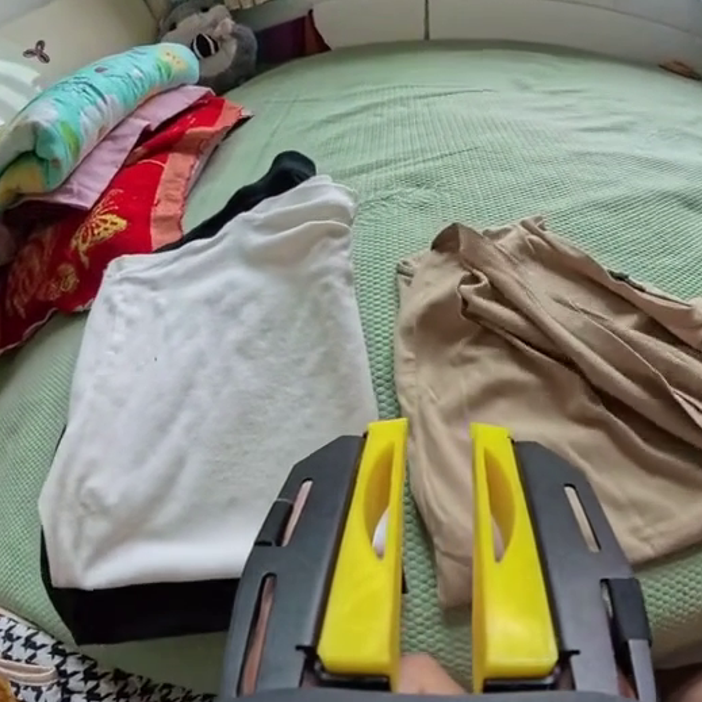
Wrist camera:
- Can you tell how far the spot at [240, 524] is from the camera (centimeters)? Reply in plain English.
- The depth of the spot at [240, 524] is 25.4 centimeters.
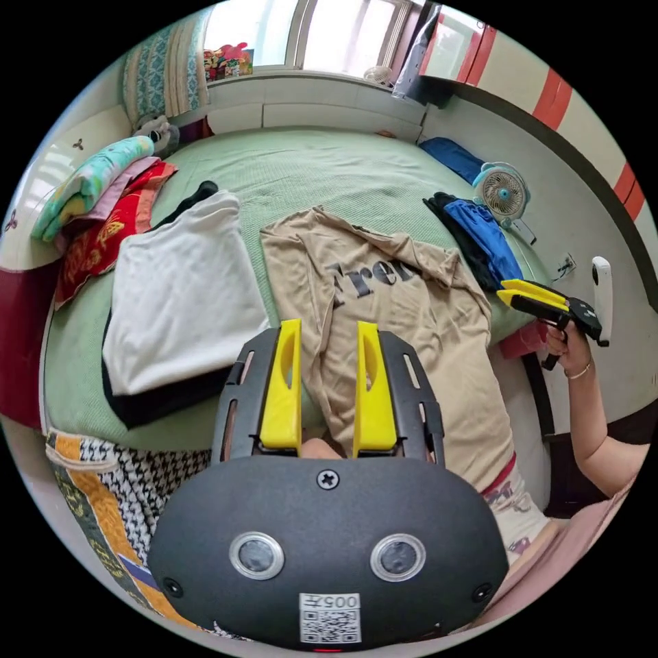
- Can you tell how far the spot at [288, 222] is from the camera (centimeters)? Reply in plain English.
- The depth of the spot at [288, 222] is 41.1 centimeters.
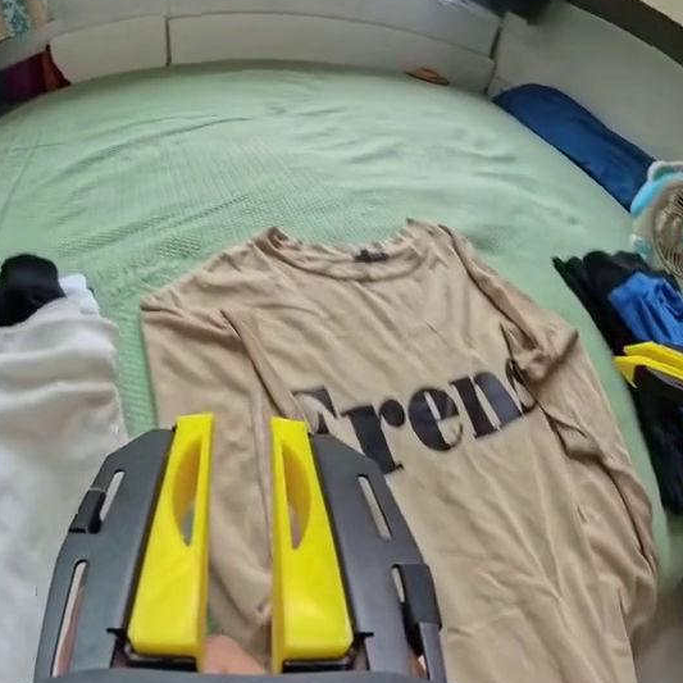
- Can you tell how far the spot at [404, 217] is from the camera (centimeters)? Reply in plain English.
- The depth of the spot at [404, 217] is 53.2 centimeters.
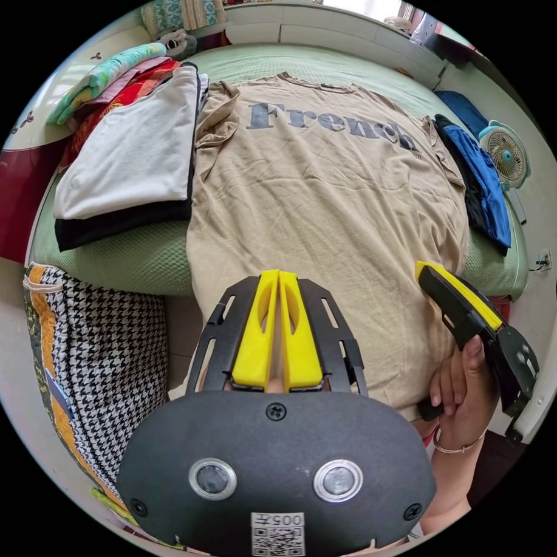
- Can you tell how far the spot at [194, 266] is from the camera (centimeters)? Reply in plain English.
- The depth of the spot at [194, 266] is 19.6 centimeters.
